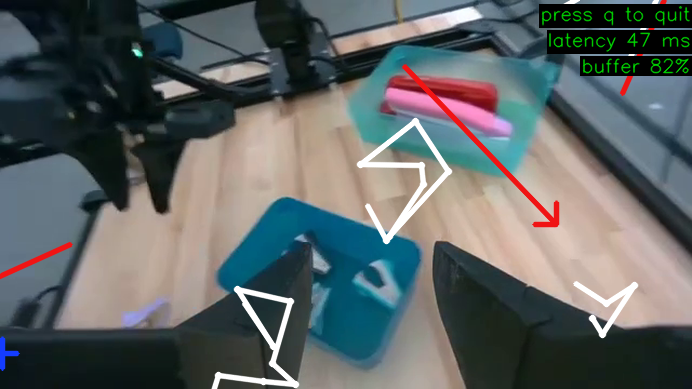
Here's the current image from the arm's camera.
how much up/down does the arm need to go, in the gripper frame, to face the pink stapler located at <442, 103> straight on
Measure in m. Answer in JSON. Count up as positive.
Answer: {"up_m": 0.008}
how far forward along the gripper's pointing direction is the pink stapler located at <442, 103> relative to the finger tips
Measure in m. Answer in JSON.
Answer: {"value_m": 0.387}
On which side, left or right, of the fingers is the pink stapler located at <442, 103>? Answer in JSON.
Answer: {"value": "right"}
